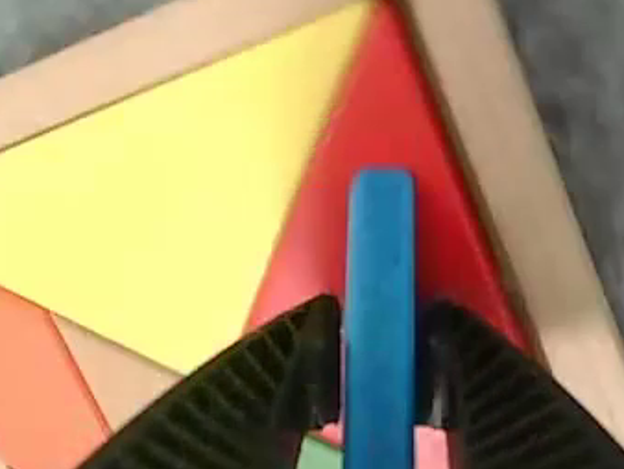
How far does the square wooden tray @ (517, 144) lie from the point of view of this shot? 12.4 centimeters
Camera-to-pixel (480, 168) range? 12.6 centimeters
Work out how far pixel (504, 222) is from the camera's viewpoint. 12.8 centimeters
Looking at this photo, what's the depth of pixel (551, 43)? 12.0 centimeters
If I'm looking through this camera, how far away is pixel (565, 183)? 12.6 centimeters
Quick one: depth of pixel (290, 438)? 11.0 centimeters
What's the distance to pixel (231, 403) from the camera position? 10.7 centimeters
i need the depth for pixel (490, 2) 11.7 centimeters
